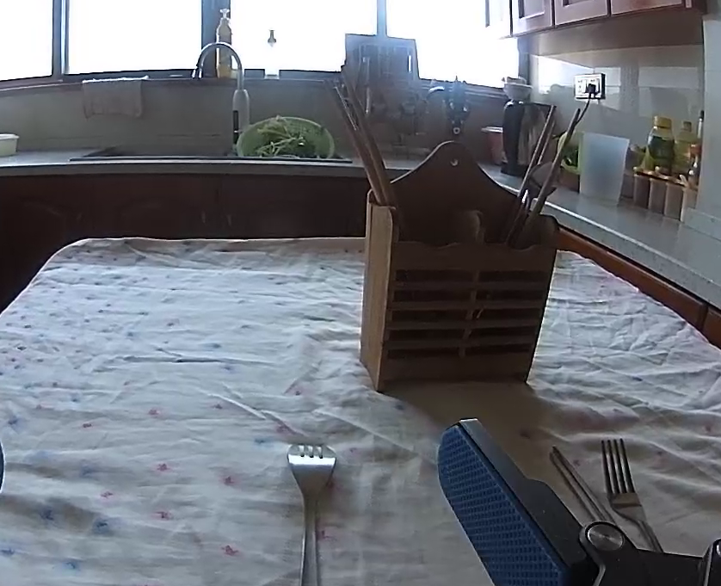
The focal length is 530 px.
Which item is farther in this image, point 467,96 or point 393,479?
point 467,96

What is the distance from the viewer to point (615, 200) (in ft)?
3.830

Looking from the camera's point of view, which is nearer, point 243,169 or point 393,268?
point 393,268

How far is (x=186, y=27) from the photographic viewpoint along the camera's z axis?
1.846 meters

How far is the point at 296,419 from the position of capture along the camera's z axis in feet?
1.164

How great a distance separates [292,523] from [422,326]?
0.185 meters

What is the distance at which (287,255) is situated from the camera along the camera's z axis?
2.240 ft

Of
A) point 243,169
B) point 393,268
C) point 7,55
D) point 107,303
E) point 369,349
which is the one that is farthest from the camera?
point 7,55

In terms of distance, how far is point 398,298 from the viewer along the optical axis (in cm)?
38.7

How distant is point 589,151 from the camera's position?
1.157m

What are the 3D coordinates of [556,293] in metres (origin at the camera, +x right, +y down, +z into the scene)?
(0.260, 0.003, 0.665)

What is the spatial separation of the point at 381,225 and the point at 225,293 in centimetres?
24.1

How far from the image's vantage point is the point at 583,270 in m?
0.745

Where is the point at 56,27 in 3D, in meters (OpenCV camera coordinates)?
(-1.183, -1.111, 1.715)

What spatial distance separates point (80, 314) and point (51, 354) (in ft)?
0.305

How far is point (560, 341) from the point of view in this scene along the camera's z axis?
0.524 metres

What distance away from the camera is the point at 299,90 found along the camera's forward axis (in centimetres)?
181.9

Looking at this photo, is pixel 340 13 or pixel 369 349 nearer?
pixel 369 349

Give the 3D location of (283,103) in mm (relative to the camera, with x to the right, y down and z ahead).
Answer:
(-256, -679, 1815)

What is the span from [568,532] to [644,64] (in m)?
1.722

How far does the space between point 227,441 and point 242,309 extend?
228 millimetres

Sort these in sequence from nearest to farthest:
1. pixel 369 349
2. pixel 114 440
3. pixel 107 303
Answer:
pixel 114 440 → pixel 369 349 → pixel 107 303

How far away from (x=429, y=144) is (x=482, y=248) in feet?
4.925
